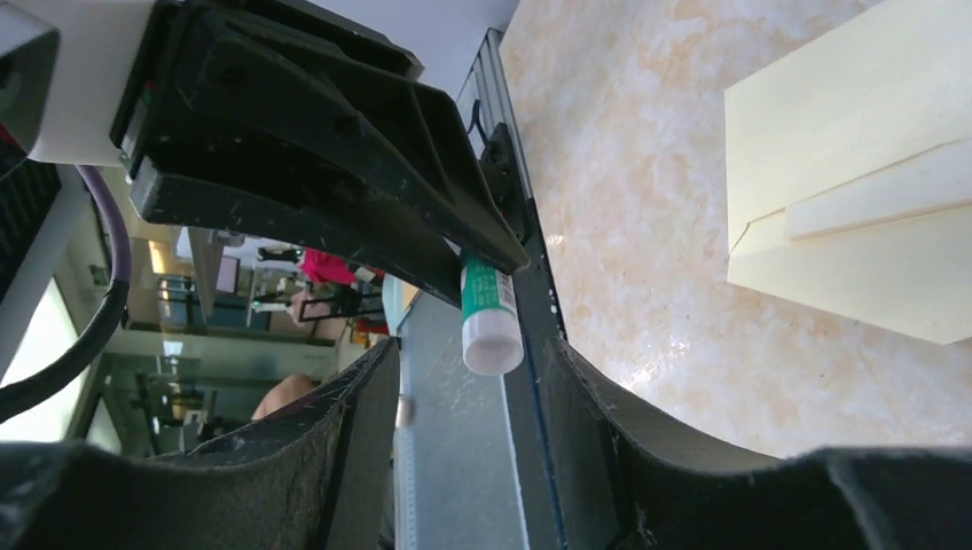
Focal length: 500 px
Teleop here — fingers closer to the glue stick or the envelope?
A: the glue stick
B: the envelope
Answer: A
